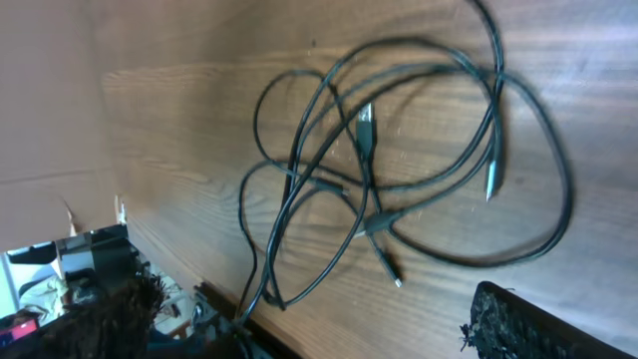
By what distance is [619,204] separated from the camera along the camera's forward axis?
17.6 centimetres

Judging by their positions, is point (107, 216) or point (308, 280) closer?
point (308, 280)

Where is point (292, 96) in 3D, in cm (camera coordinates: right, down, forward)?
(-2.4, -8.3, 33.1)

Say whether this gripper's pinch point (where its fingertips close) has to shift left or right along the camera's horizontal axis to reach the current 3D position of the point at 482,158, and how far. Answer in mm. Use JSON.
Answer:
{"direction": "right", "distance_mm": 114}

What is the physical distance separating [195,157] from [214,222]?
106 millimetres

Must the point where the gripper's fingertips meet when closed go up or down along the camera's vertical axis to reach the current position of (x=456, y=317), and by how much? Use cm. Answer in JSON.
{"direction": "down", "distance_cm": 7.7}

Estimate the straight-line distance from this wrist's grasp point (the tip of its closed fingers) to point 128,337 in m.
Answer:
0.050

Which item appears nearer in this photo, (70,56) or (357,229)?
(357,229)

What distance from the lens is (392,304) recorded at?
11.71 inches

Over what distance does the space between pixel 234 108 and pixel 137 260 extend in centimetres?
414.0

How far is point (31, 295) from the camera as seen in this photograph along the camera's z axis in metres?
3.213

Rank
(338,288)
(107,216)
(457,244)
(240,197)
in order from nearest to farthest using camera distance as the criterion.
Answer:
(457,244)
(338,288)
(240,197)
(107,216)

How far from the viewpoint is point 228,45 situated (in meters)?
0.385

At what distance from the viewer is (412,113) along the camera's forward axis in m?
0.247

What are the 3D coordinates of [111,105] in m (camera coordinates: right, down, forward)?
(-0.465, -0.165, 0.728)

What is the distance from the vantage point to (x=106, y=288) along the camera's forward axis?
11.547ft

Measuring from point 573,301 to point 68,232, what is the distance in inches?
36.72

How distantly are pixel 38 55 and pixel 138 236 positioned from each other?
1.443 ft

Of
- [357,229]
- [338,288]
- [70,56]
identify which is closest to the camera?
[357,229]

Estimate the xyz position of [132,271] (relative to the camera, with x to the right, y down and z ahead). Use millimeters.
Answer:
(-2151, 1095, 3751)

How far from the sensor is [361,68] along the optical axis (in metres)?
0.269

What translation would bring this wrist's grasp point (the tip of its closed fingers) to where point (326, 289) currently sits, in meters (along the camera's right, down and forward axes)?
(0.011, 0.088, 0.261)

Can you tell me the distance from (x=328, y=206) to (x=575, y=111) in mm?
210

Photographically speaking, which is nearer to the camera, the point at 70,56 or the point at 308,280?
the point at 308,280

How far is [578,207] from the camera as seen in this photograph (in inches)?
7.43

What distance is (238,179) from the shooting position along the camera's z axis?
0.429 m

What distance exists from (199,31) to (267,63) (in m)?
0.145
